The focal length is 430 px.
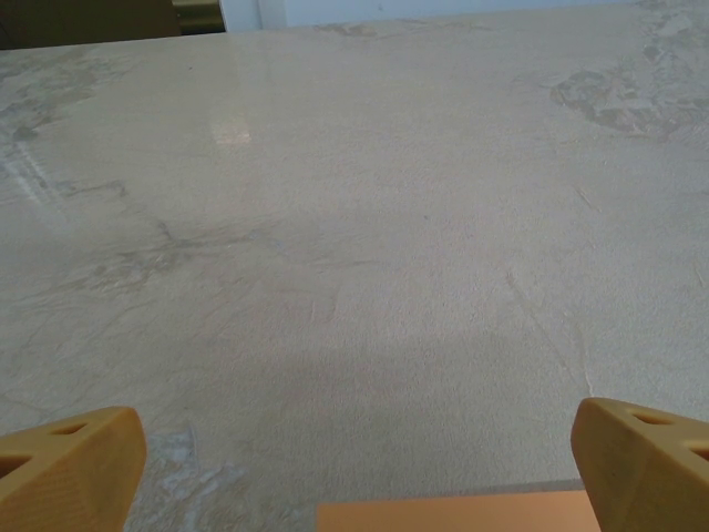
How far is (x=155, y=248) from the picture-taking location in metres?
0.220

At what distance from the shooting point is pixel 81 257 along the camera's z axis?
218 millimetres

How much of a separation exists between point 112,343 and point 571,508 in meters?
0.187

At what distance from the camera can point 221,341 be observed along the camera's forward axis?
18.5cm

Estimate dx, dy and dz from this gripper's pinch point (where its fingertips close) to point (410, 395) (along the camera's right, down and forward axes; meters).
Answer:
(0.023, 0.017, 0.074)

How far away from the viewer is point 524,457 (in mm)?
152

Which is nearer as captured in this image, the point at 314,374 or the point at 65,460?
the point at 65,460

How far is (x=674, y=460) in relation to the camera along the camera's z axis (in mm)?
65

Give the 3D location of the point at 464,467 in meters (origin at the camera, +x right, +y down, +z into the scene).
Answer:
(0.040, 0.072, 0.151)

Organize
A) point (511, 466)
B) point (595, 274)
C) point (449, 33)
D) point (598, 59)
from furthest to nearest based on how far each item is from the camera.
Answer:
point (449, 33)
point (598, 59)
point (595, 274)
point (511, 466)

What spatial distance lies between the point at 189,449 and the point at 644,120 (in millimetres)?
320

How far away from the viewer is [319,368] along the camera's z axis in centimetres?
17.6

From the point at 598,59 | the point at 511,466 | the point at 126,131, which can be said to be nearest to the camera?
the point at 511,466

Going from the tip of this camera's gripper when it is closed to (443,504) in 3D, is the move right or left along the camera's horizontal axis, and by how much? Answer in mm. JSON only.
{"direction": "right", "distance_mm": 30}

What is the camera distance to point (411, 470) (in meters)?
0.151

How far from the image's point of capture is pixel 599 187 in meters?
0.238

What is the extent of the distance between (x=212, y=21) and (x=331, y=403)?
427mm

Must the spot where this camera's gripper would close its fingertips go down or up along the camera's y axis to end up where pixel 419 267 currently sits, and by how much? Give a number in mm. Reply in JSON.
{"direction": "up", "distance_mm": 32}

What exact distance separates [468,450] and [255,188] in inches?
6.79

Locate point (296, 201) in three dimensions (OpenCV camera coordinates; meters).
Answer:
(-0.030, -0.034, 0.239)

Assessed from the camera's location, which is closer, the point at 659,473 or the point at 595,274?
the point at 659,473

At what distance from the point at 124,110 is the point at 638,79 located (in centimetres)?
37.0

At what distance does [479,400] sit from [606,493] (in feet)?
0.273

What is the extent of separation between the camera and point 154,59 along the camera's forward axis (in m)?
0.351

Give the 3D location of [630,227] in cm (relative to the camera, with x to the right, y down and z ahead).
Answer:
(14.4, -1.8, 21.9)

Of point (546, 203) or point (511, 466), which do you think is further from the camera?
point (546, 203)

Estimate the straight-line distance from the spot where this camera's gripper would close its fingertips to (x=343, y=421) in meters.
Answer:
0.073
